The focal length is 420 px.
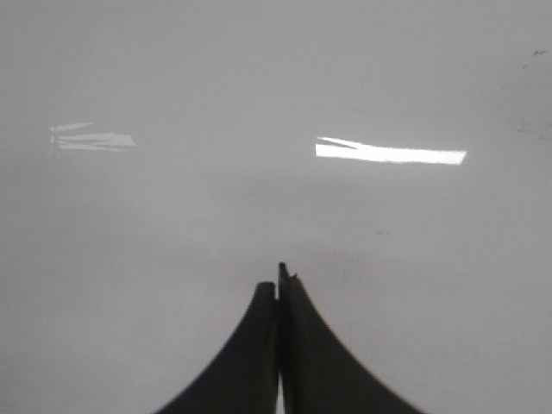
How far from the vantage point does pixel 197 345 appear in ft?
1.21

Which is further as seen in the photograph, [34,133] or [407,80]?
[34,133]

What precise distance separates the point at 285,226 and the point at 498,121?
0.594 feet

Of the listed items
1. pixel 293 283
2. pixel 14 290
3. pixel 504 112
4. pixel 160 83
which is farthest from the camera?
pixel 14 290

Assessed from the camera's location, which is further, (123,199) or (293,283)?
(123,199)

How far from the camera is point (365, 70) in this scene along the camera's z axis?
0.34 meters

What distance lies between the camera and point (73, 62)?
14.96 inches

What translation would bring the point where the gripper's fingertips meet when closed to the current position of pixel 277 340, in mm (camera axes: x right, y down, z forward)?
(-2, -2, -27)

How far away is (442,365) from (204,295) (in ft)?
0.66

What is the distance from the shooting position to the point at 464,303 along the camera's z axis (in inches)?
13.05

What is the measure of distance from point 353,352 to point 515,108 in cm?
22.6

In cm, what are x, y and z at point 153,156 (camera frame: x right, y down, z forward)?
(-10.4, -3.5, 37.1)

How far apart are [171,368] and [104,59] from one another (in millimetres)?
276

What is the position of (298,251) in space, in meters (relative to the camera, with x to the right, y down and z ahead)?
(0.021, 0.045, 0.351)

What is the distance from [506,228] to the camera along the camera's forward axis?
325mm

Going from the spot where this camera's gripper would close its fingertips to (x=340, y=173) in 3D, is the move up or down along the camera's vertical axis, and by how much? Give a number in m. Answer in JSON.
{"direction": "up", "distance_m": 0.051}

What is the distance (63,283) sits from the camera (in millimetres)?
392

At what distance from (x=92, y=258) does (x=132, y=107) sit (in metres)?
0.14

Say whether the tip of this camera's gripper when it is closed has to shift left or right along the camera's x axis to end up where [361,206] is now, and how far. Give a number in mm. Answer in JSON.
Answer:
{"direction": "right", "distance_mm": 68}

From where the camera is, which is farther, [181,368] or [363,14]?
[181,368]

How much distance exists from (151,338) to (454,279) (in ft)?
0.85

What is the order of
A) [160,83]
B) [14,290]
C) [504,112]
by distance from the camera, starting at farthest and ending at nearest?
[14,290] > [160,83] > [504,112]

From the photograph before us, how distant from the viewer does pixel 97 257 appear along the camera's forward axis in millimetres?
385

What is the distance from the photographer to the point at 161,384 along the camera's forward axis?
375mm

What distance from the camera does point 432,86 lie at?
329 mm

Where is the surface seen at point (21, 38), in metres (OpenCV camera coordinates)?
(-0.227, -0.144, 0.388)

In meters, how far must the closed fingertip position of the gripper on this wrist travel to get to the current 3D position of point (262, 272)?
0.24
